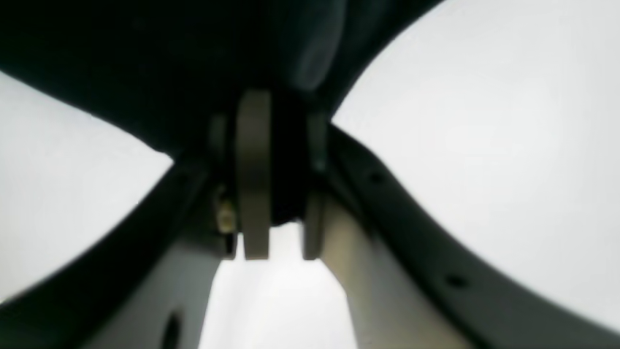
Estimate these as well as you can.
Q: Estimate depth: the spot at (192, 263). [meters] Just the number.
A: 0.079
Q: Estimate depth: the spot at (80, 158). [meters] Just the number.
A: 0.166
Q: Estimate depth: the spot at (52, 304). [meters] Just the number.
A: 0.051
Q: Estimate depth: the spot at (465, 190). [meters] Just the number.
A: 0.164
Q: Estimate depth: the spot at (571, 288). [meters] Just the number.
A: 0.174
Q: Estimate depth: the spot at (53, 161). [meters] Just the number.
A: 0.167
